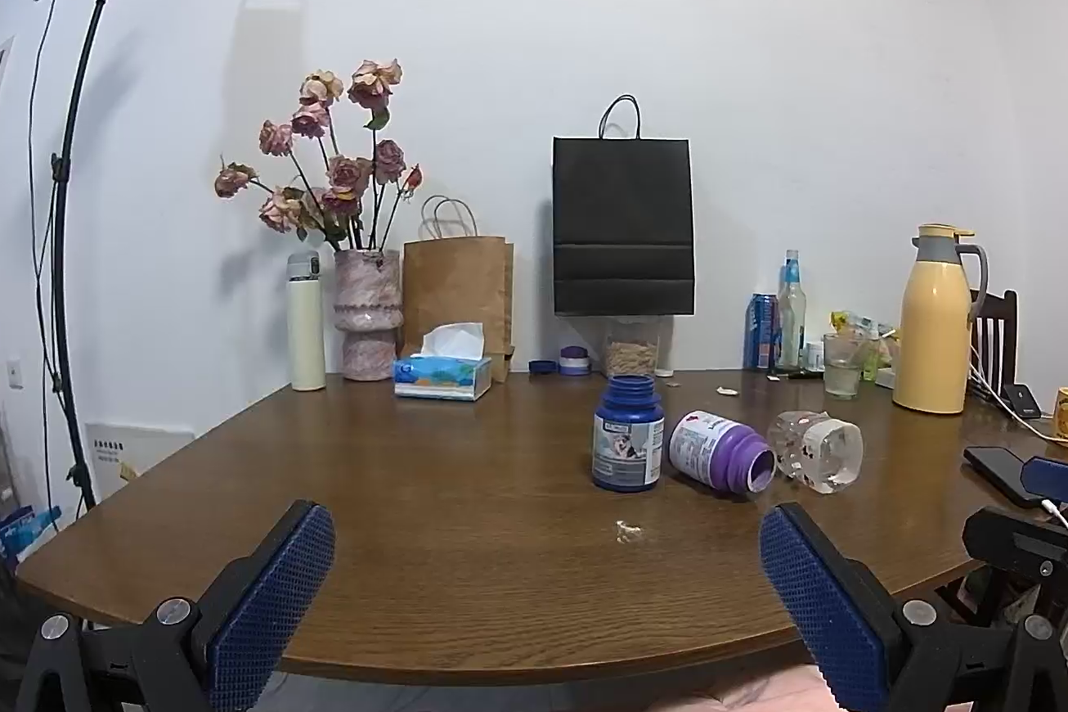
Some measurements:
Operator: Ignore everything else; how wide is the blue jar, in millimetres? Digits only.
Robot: 60
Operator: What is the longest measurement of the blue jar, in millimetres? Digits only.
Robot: 102
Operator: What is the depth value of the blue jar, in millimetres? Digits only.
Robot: 422
